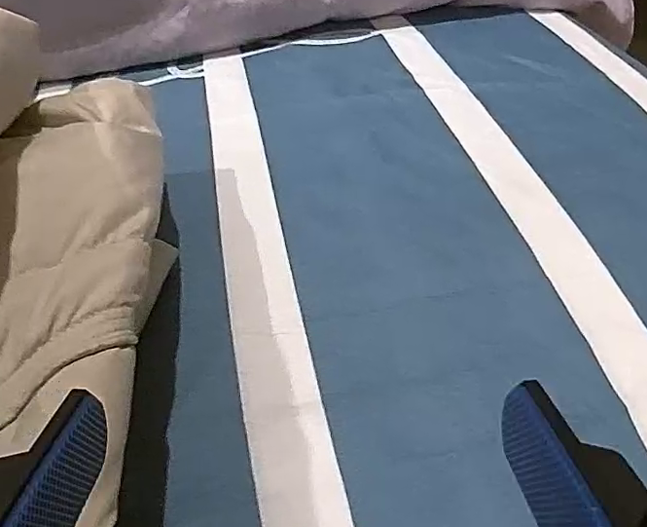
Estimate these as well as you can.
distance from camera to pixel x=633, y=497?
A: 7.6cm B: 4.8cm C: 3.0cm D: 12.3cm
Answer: A: 7.6cm
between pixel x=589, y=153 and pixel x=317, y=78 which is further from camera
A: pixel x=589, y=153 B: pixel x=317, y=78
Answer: B: pixel x=317, y=78
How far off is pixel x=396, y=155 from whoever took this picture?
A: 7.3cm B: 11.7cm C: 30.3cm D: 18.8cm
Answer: C: 30.3cm
